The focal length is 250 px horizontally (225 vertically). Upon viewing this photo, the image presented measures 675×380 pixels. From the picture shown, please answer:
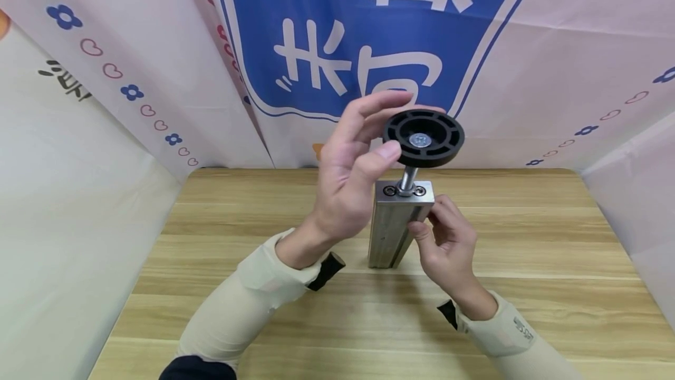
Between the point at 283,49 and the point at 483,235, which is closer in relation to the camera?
the point at 283,49

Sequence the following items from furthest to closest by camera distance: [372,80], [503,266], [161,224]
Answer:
[161,224] > [503,266] > [372,80]

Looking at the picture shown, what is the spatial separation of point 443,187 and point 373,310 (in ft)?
1.16

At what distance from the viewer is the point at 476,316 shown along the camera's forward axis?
31.1 cm

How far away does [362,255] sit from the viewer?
55.1 cm

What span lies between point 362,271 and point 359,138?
389mm

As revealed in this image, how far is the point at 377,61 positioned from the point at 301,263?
1.044 ft

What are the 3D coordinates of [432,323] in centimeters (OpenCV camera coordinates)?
(15.8, 26.9, 46.3)

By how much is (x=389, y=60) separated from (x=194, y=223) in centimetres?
56.2

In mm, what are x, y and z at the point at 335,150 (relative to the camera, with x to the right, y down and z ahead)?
(-8, -33, 191)

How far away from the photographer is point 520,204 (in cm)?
59.7

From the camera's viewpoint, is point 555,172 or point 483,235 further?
point 555,172

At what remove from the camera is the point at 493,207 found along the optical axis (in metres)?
0.59

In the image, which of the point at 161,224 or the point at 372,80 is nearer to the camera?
the point at 372,80

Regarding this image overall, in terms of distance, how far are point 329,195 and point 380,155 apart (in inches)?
2.06

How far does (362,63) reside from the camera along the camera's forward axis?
1.188ft

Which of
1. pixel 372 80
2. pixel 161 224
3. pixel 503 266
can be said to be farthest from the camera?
pixel 161 224

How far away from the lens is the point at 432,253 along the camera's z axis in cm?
29.5

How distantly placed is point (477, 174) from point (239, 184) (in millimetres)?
611

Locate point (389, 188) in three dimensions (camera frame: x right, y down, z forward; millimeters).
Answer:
(46, -2, 266)

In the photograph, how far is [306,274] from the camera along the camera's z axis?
0.798 feet

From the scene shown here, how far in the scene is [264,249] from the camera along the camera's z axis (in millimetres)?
238

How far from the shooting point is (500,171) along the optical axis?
64.1cm
